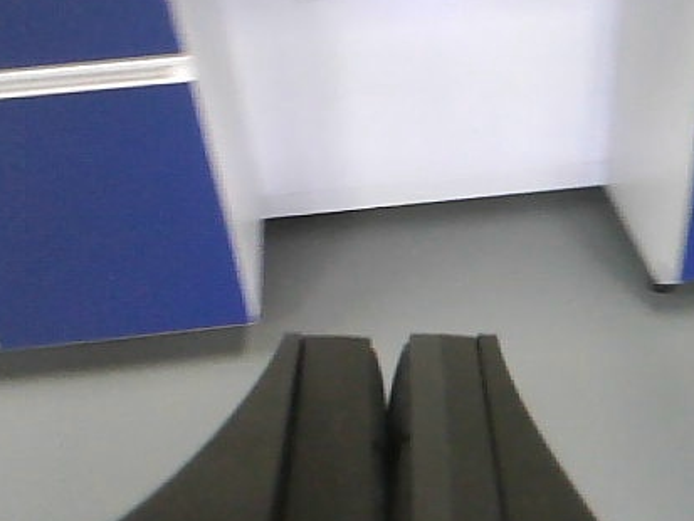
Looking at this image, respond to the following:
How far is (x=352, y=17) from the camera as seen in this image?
1262 mm

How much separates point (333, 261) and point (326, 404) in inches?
55.32

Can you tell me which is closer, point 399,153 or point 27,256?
point 27,256

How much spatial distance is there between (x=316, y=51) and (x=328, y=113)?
119 millimetres

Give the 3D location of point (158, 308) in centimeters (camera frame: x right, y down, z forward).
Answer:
(-27.3, 6.8, 124.3)

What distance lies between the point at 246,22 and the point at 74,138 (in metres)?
0.350

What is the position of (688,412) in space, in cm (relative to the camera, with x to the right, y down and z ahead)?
(49.4, 22.0, 120.7)

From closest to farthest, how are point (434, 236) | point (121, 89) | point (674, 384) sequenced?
point (121, 89) < point (674, 384) < point (434, 236)

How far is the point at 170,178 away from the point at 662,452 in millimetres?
772

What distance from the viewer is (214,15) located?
1181 mm

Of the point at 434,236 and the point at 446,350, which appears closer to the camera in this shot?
the point at 446,350

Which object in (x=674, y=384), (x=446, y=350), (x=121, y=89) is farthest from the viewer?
(x=674, y=384)

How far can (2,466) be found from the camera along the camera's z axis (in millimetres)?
1279

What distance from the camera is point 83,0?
36.88 inches

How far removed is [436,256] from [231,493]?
141.7 centimetres

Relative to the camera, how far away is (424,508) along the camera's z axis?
8.3 cm

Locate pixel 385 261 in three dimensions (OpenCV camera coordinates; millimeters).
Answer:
(70, 1, 1497)

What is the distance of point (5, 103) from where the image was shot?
1.015m

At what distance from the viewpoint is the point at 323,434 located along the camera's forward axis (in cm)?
9.8

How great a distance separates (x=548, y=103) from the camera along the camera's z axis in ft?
4.515

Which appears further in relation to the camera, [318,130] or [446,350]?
[318,130]

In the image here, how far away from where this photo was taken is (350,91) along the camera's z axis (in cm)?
134.9

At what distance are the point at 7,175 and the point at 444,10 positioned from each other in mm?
667
